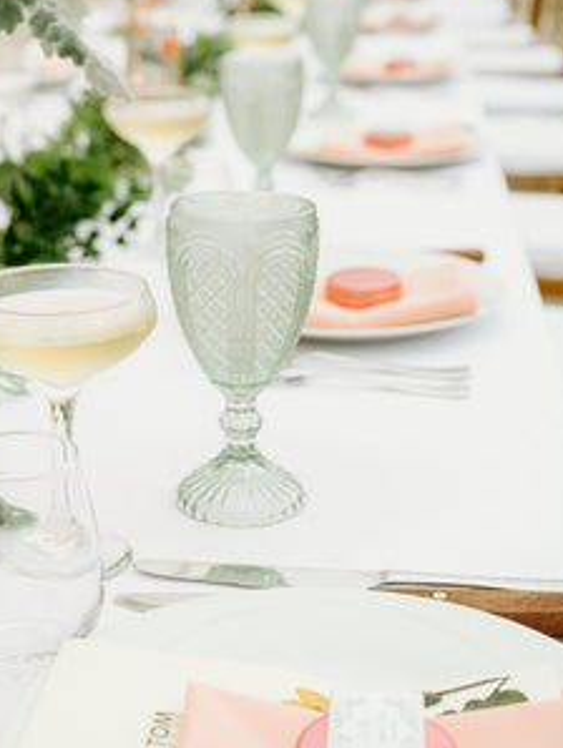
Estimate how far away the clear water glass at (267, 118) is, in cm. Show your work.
Edge pixels: (263, 47), (263, 190)
Real size ≈ 17.9 cm
Size in pixels = 190 − 47 = 143 px
Focal length ≈ 1360 px
Distance from the camera = focal length × real size / size in pixels = 1360 × 17.9 / 143 = 170.2 cm
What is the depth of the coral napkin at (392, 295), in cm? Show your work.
Edge pixels: (309, 308), (478, 291)
Real size ≈ 15.9 cm
Size in pixels = √((478 − 309)² + (308 − 291)²) = 170 px
Distance from the camera = focal length × real size / size in pixels = 1360 × 15.9 / 170 = 127.2 cm
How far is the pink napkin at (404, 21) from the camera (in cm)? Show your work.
Edge pixels: (360, 24), (439, 23)
Real size ≈ 21.4 cm
Size in pixels = √((439 − 360)² + (24 − 23)²) = 79 px
Distance from the camera = focal length × real size / size in pixels = 1360 × 21.4 / 79 = 368.4 cm
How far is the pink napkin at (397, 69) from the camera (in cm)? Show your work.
Edge pixels: (343, 71), (452, 69)
Real size ≈ 22.5 cm
Size in pixels = √((452 − 343)² + (71 − 69)²) = 109 px
Distance from the camera = focal length × real size / size in pixels = 1360 × 22.5 / 109 = 280.7 cm
